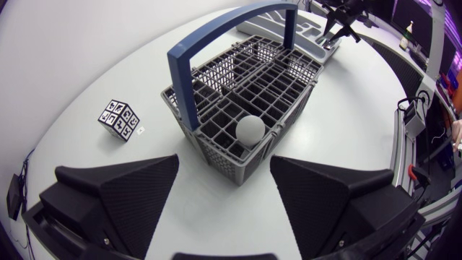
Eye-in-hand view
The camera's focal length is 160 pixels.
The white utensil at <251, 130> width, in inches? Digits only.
1.1
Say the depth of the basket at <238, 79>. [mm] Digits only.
215
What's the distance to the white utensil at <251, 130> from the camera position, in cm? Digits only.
14.2
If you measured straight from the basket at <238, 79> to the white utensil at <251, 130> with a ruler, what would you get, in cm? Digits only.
9.6
